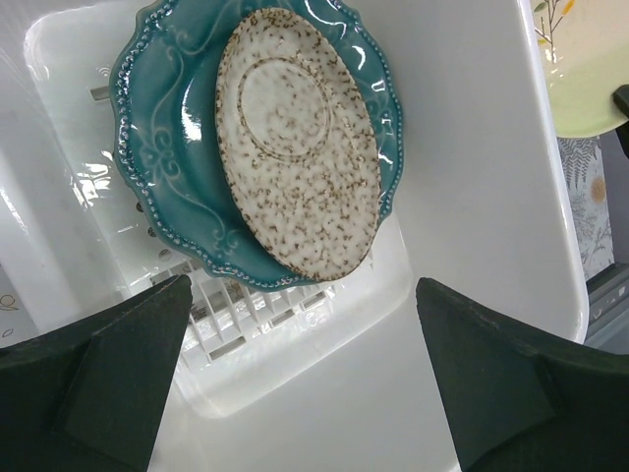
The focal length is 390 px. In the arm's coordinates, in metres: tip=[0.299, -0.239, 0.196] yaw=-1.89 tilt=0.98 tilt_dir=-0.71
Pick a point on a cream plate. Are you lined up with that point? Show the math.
Cream plate: at (298, 147)
Where the gripper would land if lowered vertically: (226, 268)
Gap right in the image ≈ 0.042 m
Gap up in the image ≈ 0.075 m
Image right, in the arm's axes = (cos(yaw), sin(yaw)) = (cos(-1.89), sin(-1.89)) = (-0.314, -0.949)
Image up, in the arm's axes = (-sin(yaw), cos(yaw)) = (0.949, -0.314)
Move = gap right × image right + gap up × image up = 0.042 × (-0.314, -0.949) + 0.075 × (0.949, -0.314) = (0.058, -0.063) m
Target = tip + move = (0.299, -0.239) + (0.058, -0.063) = (0.357, -0.302) m
Distance to move = √(0.058² + (-0.063)²) = 0.086 m
Lined up (within 0.02 m)? 0.086 ≥ 0.02, so no
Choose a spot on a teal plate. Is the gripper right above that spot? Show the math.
Teal plate: at (162, 84)
Where the gripper would land if lowered vertically: (226, 268)
Gap right in the image ≈ -0.038 m
Gap up in the image ≈ 0.103 m
Image right, in the arm's axes = (cos(yaw), sin(yaw)) = (cos(-1.89), sin(-1.89)) = (-0.314, -0.949)
Image up, in the arm's axes = (-sin(yaw), cos(yaw)) = (0.949, -0.314)
Move = gap right × image right + gap up × image up = -0.038 × (-0.314, -0.949) + 0.103 × (0.949, -0.314) = (0.110, 0.004) m
Target = tip + move = (0.299, -0.239) + (0.110, 0.004) = (0.409, -0.235) m
Distance to move = √(0.110² + 0.004²) = 0.110 m
Lined up (within 0.02 m)? 0.110 ≥ 0.02, so no
